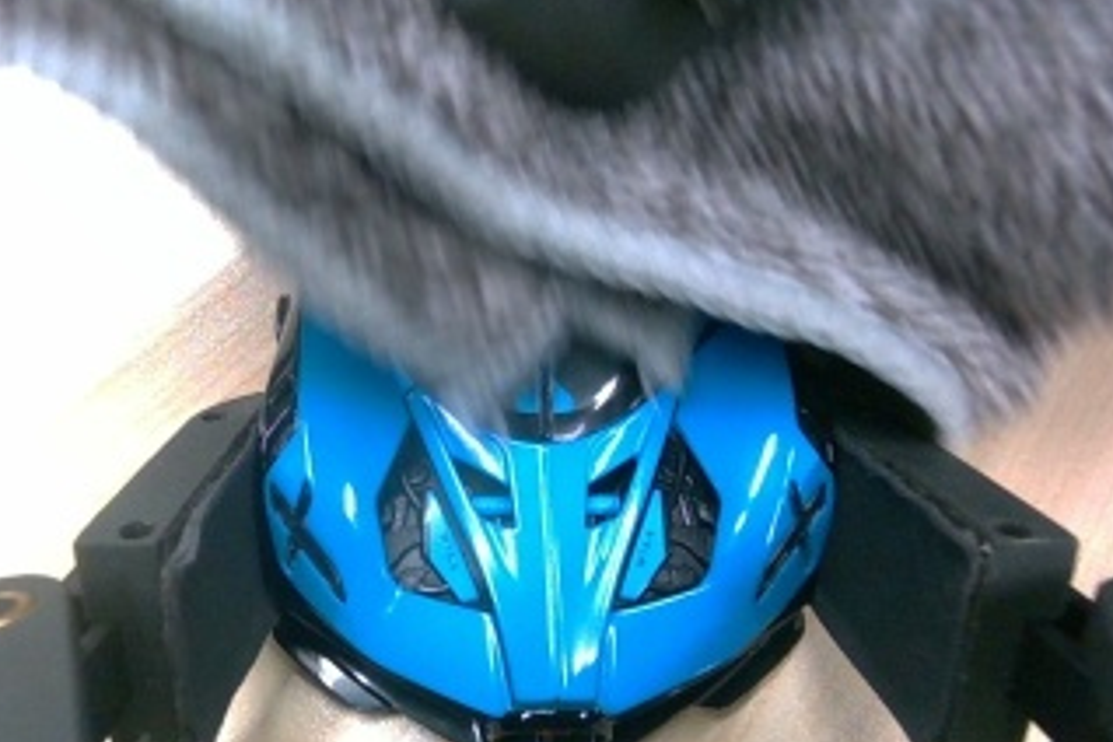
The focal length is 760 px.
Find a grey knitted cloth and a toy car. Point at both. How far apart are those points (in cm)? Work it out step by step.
Grey knitted cloth: pixel (897, 187), depth: about 7.2 cm
Toy car: pixel (540, 572), depth: about 7.6 cm
Gap in the image plane: about 5.1 cm
Depth gap = 7.6 - 7.2 = 0.4 cm
Distance = sqrt(gap in the image plane^2 + depth gap^2) = sqrt(5.1^2 + 0.4^2) = 5.1 cm
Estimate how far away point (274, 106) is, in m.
0.065
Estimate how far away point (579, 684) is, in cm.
7.4
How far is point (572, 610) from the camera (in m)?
0.076
